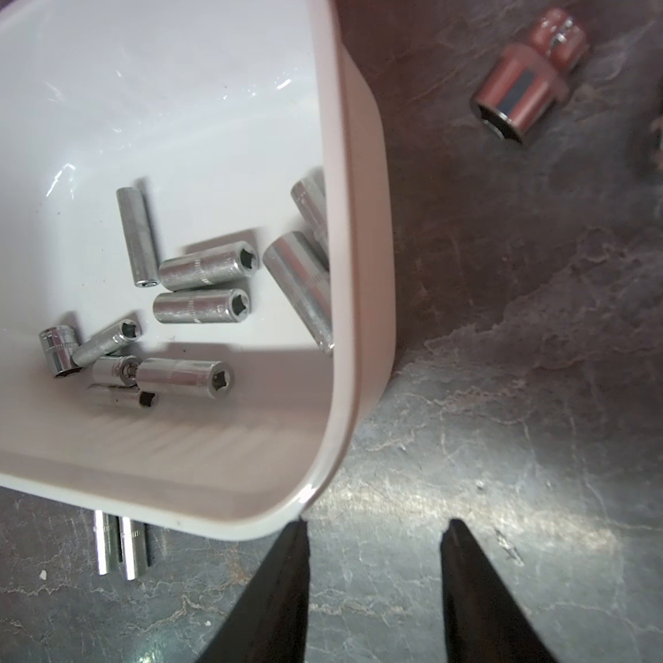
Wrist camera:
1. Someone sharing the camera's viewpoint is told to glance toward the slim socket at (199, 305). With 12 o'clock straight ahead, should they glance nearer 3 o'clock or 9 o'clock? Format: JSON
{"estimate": "9 o'clock"}
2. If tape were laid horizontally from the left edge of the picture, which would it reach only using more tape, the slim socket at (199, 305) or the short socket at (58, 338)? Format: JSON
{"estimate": "the slim socket"}
